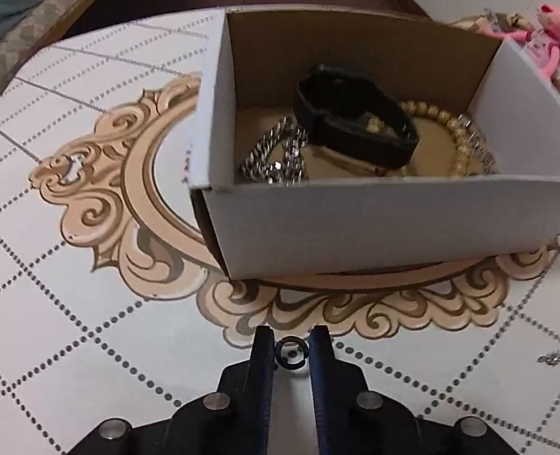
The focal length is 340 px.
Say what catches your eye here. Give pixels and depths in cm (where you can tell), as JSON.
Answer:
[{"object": "beaded bracelet", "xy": [447, 125]}, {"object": "silver chain bracelet", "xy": [276, 153]}, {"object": "small dark ring", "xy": [289, 354]}, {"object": "black watch band", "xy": [353, 115]}, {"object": "open white cardboard box", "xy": [397, 214], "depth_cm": 10.7}]

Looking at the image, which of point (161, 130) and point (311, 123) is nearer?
point (311, 123)

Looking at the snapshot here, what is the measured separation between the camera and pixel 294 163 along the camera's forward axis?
18.0 cm

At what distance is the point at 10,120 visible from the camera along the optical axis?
219mm

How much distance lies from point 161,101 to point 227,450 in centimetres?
21.9

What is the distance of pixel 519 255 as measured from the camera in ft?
0.523

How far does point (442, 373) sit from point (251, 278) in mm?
98

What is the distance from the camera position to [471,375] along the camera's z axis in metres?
0.128

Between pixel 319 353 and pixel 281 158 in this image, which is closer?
pixel 319 353

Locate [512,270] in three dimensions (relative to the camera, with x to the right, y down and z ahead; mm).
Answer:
(128, 22, 155)

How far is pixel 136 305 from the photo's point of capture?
0.145 m

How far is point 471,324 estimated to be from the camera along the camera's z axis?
0.461 ft

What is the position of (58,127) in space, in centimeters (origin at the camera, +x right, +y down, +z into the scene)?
(-16.6, -7.8, 20.8)

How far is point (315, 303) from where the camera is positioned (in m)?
0.147

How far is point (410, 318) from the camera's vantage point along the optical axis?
143mm

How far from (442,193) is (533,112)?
0.122 meters

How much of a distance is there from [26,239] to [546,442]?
311mm

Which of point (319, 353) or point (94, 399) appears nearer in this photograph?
point (319, 353)
